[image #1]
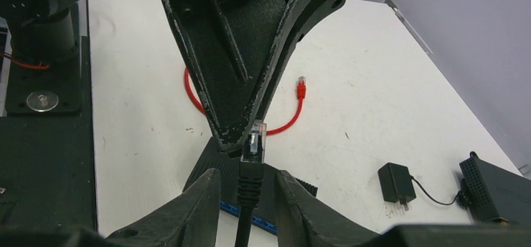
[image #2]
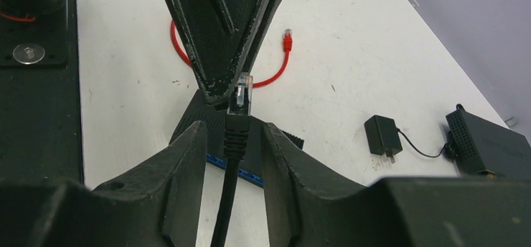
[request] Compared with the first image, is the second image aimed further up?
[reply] no
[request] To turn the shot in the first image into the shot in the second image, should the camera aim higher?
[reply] no
